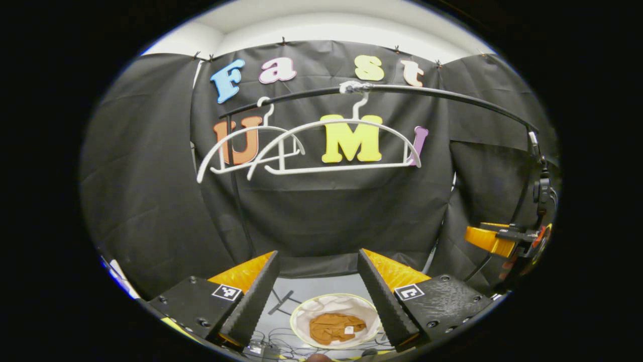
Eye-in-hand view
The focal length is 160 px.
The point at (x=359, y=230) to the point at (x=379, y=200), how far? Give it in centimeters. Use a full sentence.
Measured in 3D, the distance from the point at (x=359, y=230) to the point at (x=379, y=200) is 24.7cm.
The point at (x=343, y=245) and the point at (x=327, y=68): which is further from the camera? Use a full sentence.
Comparing the point at (x=343, y=245) with the point at (x=327, y=68), the object at greater depth is the point at (x=343, y=245).
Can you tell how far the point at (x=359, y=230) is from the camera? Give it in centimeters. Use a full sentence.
From the viewpoint of this photo, the point at (x=359, y=230) is 94.5cm away.
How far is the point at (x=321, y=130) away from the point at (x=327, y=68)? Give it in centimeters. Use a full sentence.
Measured point to point, the point at (x=321, y=130) and the point at (x=327, y=68) are 42.3cm apart.
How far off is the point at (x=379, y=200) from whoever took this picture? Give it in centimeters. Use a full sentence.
The photo places the point at (x=379, y=200) at a depth of 87.4cm.
